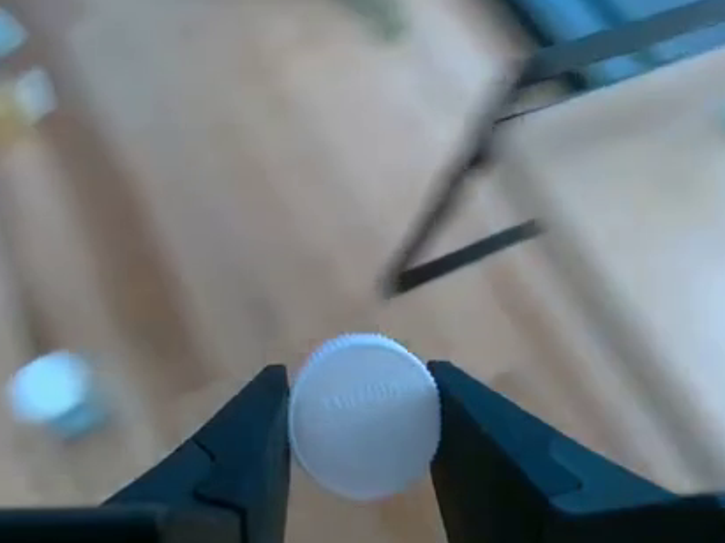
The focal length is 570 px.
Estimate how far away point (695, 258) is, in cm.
20.9
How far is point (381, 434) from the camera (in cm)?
9.4
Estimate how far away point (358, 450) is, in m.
0.094
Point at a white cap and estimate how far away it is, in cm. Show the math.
Pixel: (362, 420)
Endpoints: (365, 334), (365, 499)
Size in the image = 499 − 334 = 165 px
Real size ≈ 2.7 cm
Depth = focal length × real size ÷ size in the image = 570 × 2.7 ÷ 165 = 9.3 cm
